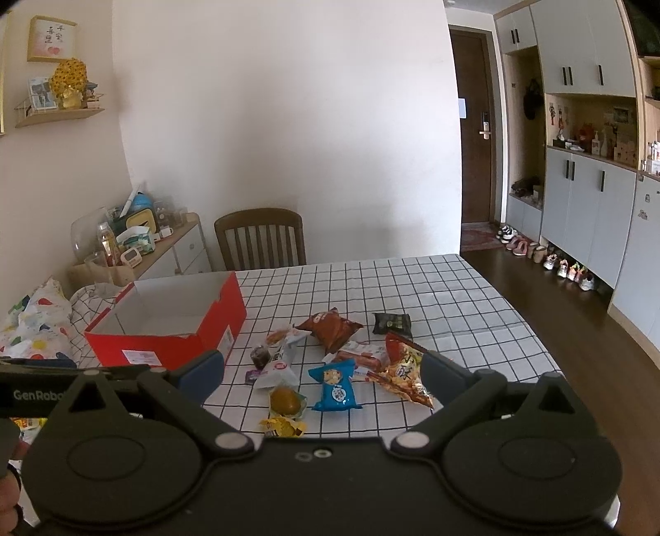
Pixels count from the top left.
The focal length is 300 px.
Now determine: the spot at pixel 196,56 or the spot at pixel 586,278, which is farther from the camera?
Answer:
The spot at pixel 586,278
Not the pixel distance, the real one: how far is the spot at pixel 586,278 from the spot at pixel 188,242 in cm?
Answer:
257 cm
How far away does the spot at pixel 366,238 sit from the point where this was shot in cm?
Answer:
142 cm
How much distance separates the camera from the spot at pixel 231,142 in cm?
Answer:
121 cm
How do the spot at pixel 499,156 and the spot at pixel 88,112 compare, which is closer to the camera?
Answer:
The spot at pixel 88,112
What's the camera depth reading for the spot at pixel 188,242 in cm?
Answer:
125 cm
Distance, the spot at pixel 88,112 to the spot at pixel 196,56 in cm?
Answer:
53 cm
